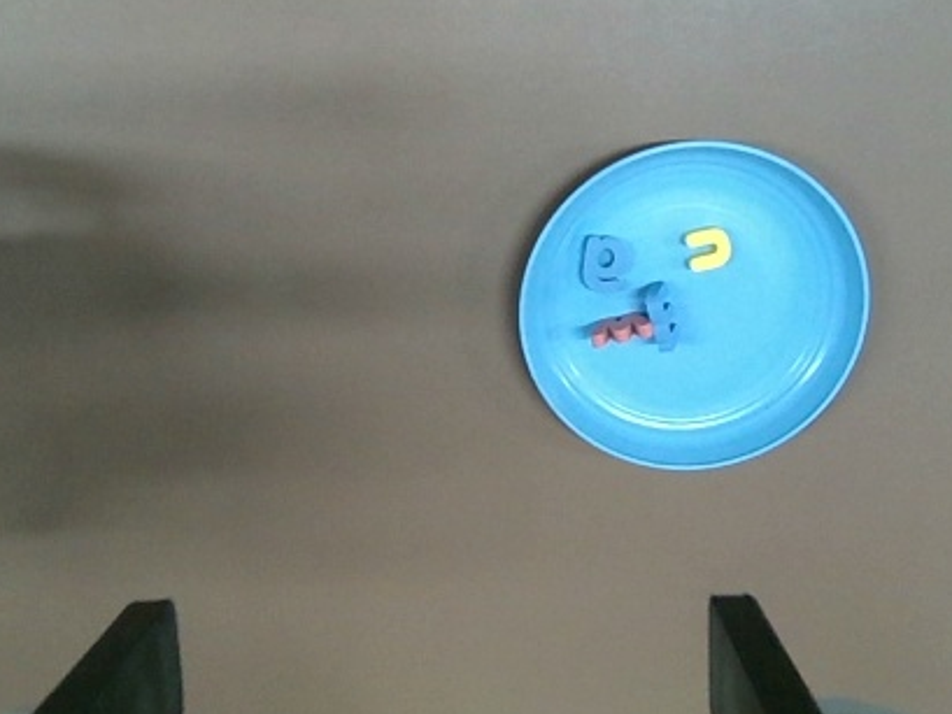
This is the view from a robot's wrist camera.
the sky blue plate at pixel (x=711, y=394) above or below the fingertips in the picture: Above.
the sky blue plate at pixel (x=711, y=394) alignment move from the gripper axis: 13.8 centimeters to the right and 5.1 centimeters down.
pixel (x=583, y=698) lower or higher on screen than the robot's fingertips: Lower.
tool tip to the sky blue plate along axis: 37.5 centimeters.
